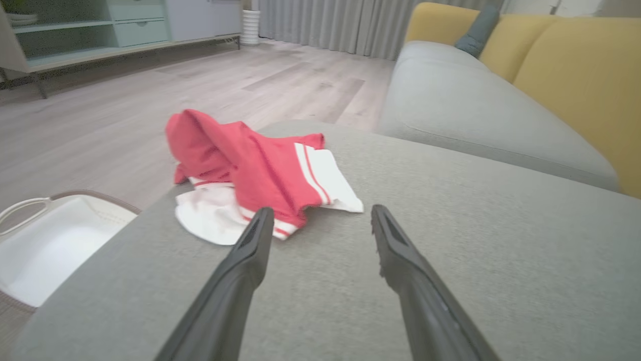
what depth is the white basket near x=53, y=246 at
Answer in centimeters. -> 50.2 cm
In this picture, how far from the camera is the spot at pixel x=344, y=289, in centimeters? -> 19.0 cm
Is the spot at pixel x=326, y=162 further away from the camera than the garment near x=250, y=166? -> yep
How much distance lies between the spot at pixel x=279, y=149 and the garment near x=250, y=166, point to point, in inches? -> 2.4 in
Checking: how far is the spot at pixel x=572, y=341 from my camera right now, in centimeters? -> 16.4 cm
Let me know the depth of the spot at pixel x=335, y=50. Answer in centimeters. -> 355.5 cm
